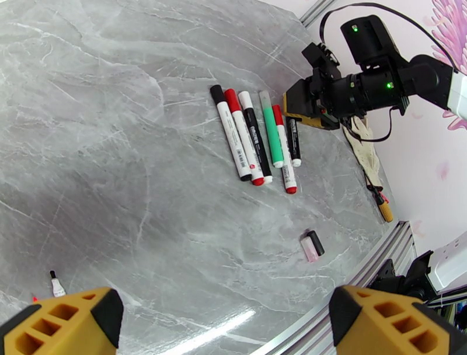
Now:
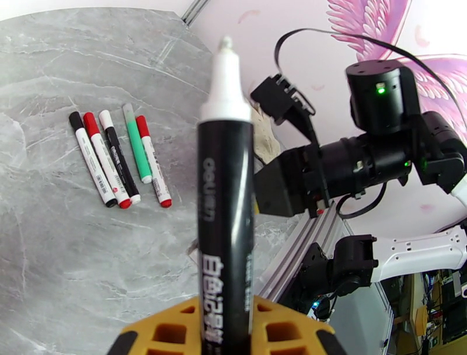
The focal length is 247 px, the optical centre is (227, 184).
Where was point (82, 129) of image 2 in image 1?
[225, 103]
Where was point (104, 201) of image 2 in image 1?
[240, 174]
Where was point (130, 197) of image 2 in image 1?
[264, 177]
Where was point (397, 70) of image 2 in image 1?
moved
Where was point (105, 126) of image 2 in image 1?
[245, 106]
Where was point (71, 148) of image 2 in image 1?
[211, 117]
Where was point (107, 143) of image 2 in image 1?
[246, 122]
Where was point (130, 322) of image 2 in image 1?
[237, 292]
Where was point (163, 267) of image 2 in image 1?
[278, 247]
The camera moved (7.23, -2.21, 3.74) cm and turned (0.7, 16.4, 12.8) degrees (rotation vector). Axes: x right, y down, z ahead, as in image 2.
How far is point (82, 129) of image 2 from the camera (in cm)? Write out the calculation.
Same point in image 1: (225, 103)
Lens distortion: too large to triangulate
Depth by eye ≈ 27.2 cm
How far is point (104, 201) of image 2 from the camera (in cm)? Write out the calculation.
Same point in image 1: (240, 174)
Lens distortion: too large to triangulate
Depth by eye ≈ 26.2 cm
